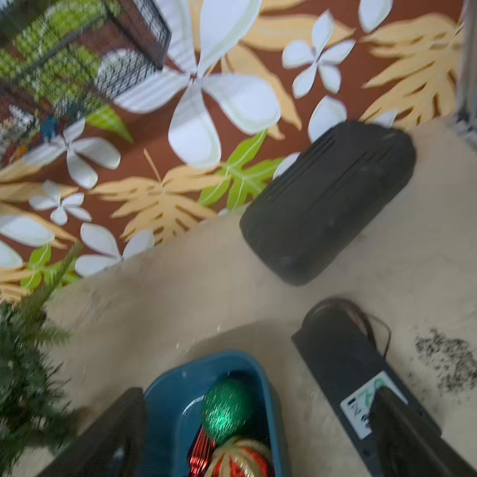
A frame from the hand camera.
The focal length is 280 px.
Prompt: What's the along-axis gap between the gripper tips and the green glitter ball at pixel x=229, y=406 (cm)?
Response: Approx. 12.1 centimeters.

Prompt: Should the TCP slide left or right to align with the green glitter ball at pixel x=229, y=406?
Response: Left, as far as I can tell.

